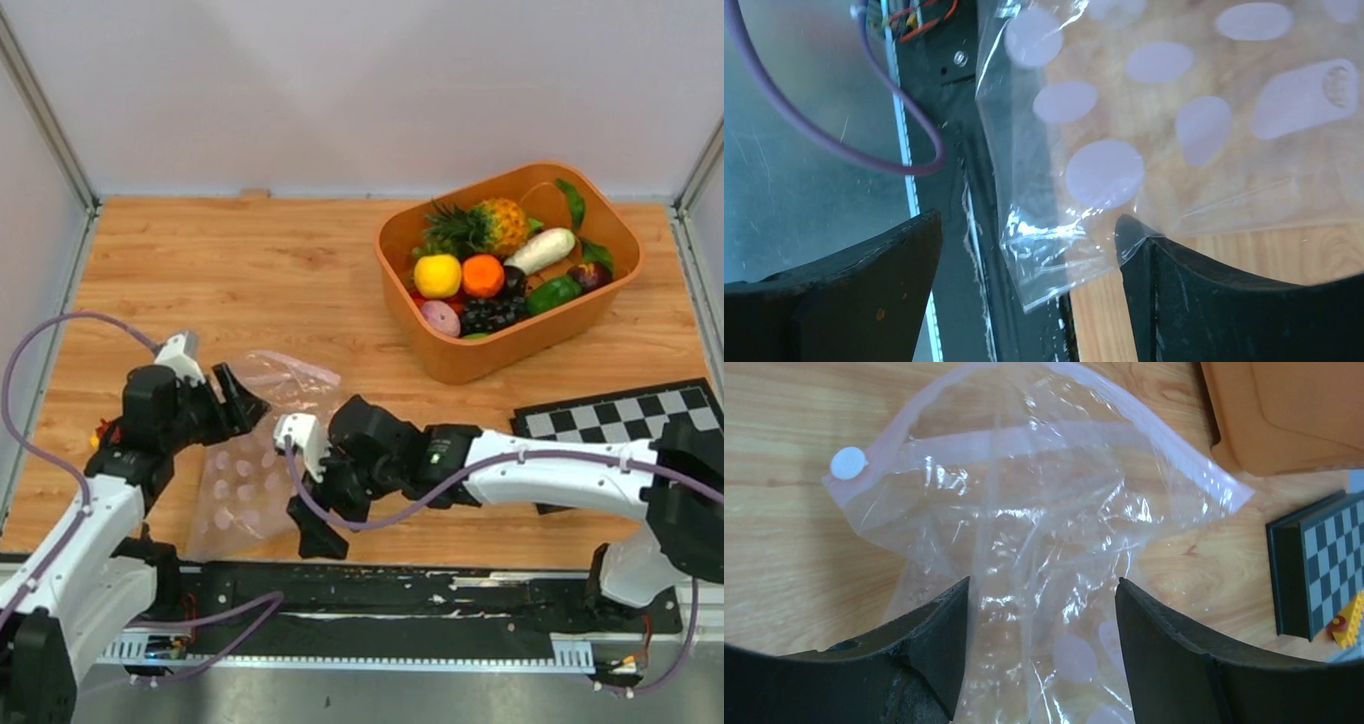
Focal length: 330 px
Question: Along the viewing direction, how far away is the pinkish zipper at (950,443)?
A. 20 centimeters B. 12 centimeters C. 32 centimeters
Answer: A.

Question: With respect to the gripper, is the pinkish zipper at (950,443) located on the left or on the right?
A. left B. right
Answer: A.

